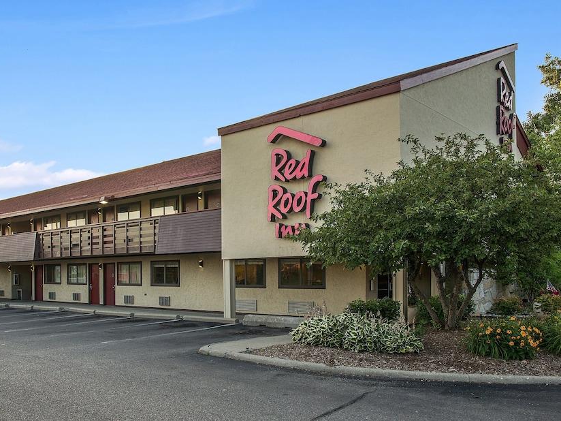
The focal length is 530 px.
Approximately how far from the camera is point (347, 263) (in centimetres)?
1253

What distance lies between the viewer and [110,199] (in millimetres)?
25902

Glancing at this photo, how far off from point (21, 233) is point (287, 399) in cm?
2933

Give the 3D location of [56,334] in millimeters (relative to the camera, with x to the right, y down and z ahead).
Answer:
(-7192, 3979, 17400)

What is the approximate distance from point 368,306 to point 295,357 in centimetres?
453

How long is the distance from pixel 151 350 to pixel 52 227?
898 inches

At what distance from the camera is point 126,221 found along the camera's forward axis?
24.8 meters

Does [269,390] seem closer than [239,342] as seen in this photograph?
Yes

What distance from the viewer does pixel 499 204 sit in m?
10.4

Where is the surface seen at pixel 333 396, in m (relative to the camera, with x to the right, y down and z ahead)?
(0.83, 2.91, 8.27)

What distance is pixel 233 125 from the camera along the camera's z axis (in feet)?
64.1

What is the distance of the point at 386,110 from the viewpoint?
15.4 metres

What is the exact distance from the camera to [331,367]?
10155mm

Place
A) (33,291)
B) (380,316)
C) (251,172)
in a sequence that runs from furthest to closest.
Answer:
(33,291), (251,172), (380,316)

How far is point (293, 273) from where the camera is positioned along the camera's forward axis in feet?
65.6

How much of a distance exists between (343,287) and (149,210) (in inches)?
474

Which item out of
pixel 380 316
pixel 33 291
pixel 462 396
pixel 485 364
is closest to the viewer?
pixel 462 396

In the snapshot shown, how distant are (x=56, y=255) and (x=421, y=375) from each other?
24.7 meters

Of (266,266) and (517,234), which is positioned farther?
(266,266)

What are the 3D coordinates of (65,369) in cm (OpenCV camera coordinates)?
(-431, 320, 1086)

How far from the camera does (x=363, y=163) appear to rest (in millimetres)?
15822

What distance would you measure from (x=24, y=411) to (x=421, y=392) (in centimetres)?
593
